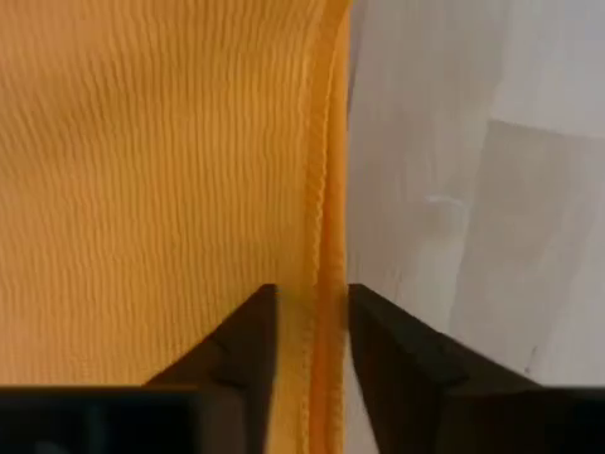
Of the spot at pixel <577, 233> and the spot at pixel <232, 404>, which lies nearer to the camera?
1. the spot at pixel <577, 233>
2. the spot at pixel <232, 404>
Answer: 2. the spot at pixel <232, 404>
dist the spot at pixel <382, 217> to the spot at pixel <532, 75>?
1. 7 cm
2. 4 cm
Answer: 1. 7 cm
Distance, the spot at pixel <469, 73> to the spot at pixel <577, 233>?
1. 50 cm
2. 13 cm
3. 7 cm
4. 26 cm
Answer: 3. 7 cm
